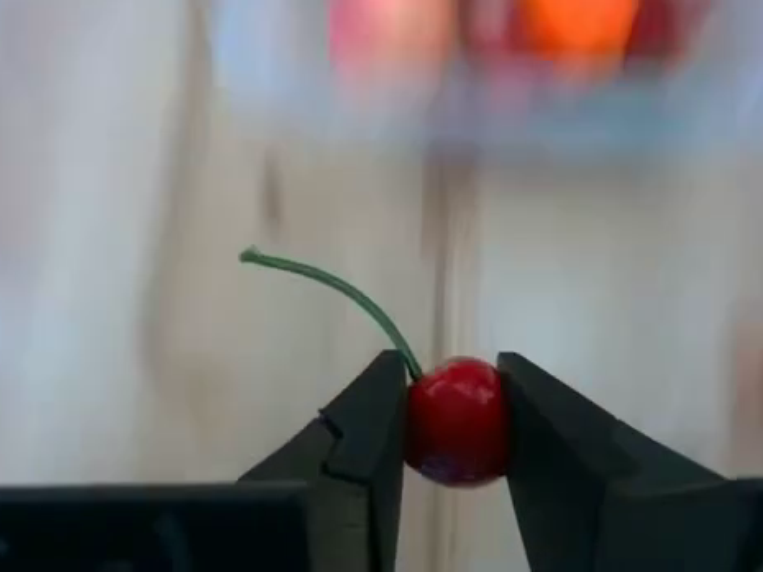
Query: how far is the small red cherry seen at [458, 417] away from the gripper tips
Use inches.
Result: 0.8 in.
